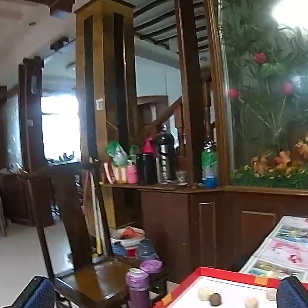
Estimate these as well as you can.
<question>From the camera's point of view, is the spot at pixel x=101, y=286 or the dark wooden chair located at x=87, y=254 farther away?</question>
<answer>The dark wooden chair located at x=87, y=254</answer>
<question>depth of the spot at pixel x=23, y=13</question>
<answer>286.9 cm</answer>
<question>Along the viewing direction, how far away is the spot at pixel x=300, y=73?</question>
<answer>147.0 cm</answer>
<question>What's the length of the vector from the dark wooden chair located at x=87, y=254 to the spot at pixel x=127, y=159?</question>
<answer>109.0 cm</answer>
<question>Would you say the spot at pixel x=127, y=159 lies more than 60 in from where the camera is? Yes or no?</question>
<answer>Yes</answer>
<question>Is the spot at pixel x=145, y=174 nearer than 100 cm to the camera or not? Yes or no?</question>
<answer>No</answer>
